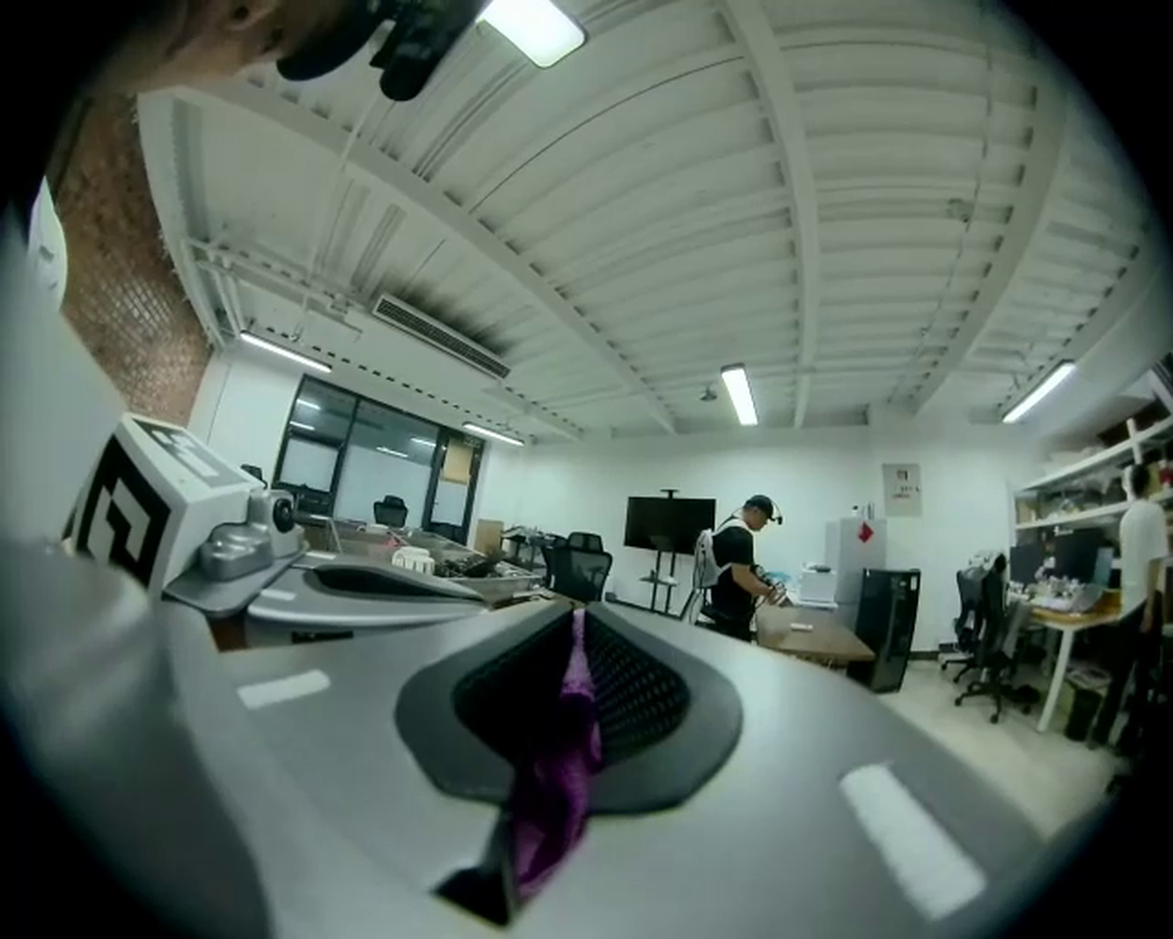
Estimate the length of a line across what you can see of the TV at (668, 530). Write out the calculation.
True size ≈ 74.4 cm
Endpoints: (667, 550), (672, 495)
Apparent size = √((672 − 667)² + (550 − 495)²) = 55 px
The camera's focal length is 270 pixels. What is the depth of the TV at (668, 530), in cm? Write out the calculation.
Distance = focal length × true size / apparent size = 270 × 74.4 / 55 = 365.2 cm
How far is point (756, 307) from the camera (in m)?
1.73
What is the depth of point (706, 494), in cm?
355.9
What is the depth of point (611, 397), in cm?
358.3
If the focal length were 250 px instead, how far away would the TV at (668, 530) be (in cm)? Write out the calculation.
Distance = focal length × true size / apparent size = 250 × 74.4 / 55 = 338.2 cm
